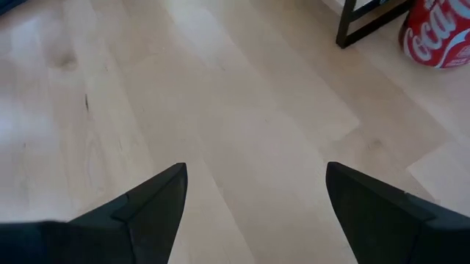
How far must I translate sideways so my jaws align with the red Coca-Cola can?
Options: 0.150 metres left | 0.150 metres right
0.150 metres right
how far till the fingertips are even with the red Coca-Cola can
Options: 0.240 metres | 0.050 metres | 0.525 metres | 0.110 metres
0.110 metres
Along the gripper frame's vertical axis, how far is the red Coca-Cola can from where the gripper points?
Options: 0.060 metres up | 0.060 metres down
0.060 metres up
